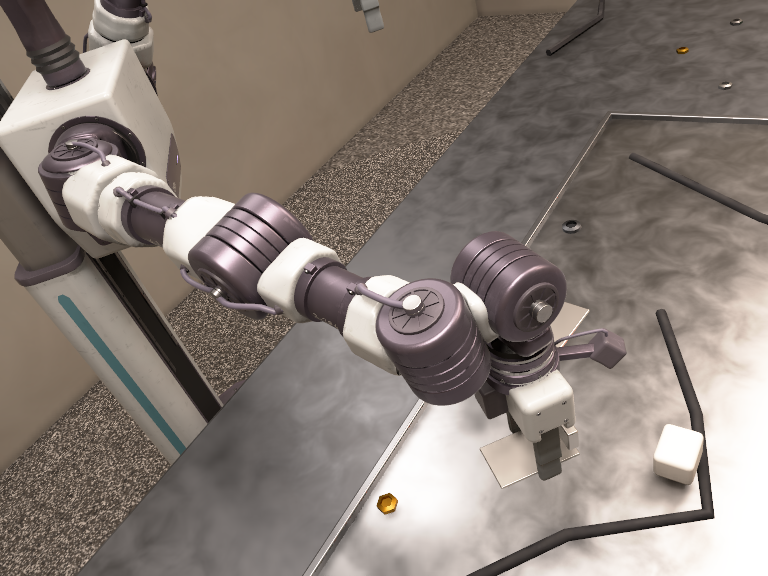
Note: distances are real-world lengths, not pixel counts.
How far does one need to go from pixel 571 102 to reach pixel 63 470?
5.920ft

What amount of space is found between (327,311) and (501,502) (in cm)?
33.8

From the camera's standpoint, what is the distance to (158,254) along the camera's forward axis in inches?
94.14

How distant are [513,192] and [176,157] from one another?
61.3 centimetres

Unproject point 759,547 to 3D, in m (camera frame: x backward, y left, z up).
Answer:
(-0.626, -0.364, -0.252)

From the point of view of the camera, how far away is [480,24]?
3.85 metres

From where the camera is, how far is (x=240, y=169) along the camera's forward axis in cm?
263.7

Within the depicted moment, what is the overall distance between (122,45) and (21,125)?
0.25m

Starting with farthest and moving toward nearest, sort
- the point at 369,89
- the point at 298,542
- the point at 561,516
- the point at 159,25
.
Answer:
the point at 369,89
the point at 159,25
the point at 298,542
the point at 561,516

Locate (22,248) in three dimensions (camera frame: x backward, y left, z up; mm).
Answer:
(-1024, 573, 63)

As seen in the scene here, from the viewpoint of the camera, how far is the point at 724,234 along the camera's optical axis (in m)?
0.95

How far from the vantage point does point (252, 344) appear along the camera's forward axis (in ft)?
7.25

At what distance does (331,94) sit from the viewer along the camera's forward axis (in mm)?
3002

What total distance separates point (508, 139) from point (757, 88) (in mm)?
482

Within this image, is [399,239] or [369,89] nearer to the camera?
[399,239]

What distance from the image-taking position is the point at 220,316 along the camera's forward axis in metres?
2.38

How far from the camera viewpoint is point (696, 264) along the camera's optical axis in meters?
0.93

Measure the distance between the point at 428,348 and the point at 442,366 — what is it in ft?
0.08

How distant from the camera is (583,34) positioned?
1.65 metres

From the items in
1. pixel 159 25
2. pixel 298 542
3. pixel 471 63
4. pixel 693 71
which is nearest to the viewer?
pixel 298 542

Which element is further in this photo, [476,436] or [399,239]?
[399,239]

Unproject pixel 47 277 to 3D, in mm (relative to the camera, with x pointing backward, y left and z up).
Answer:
(-1046, 545, 17)
